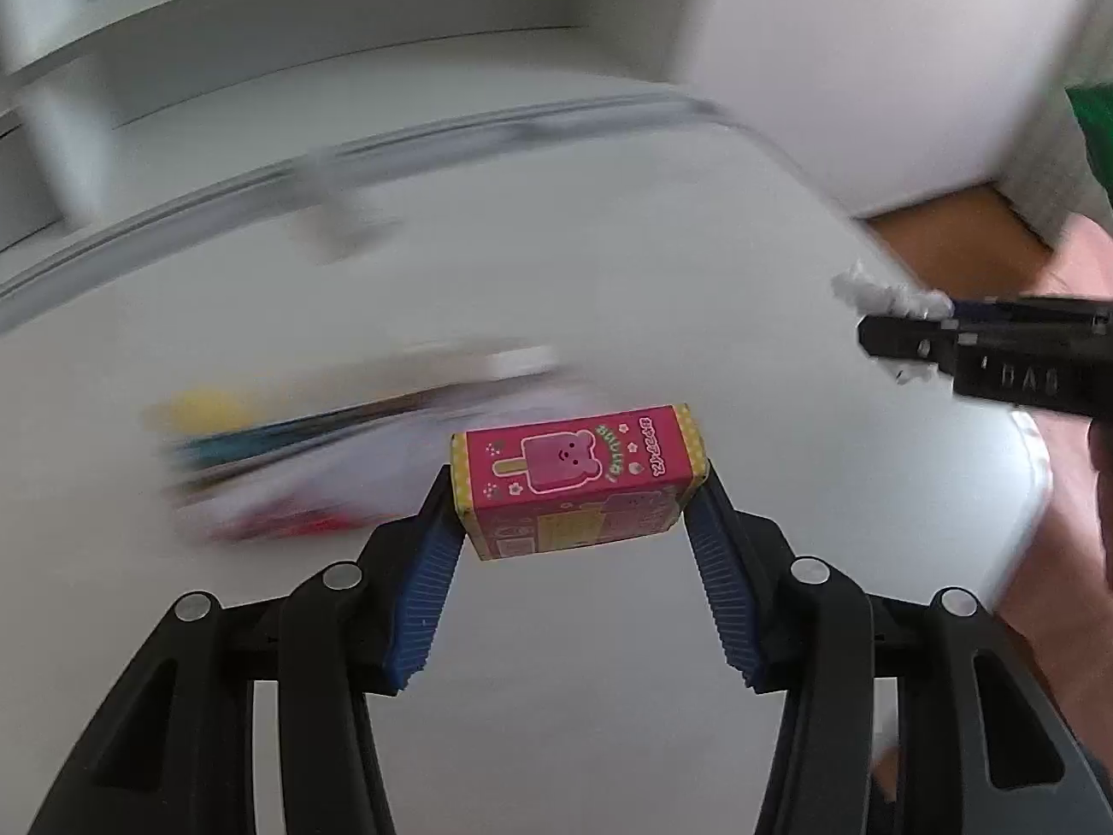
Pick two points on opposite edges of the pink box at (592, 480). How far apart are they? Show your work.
True span ≈ 4.8 cm
Edge pixels: (454, 498), (707, 466)
Apparent span = √((707 − 454)² + (498 − 466)²) = 255 px
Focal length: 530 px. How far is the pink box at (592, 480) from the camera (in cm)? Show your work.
Distance = focal length × true span / apparent span = 530 × 4.8 / 255 = 10.0 cm
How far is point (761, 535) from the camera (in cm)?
8.3
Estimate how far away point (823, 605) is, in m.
0.063
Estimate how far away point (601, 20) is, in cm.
46.7
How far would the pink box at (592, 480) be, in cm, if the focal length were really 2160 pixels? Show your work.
Distance = focal length × true span / apparent span = 2160 × 4.8 / 255 = 40.7 cm
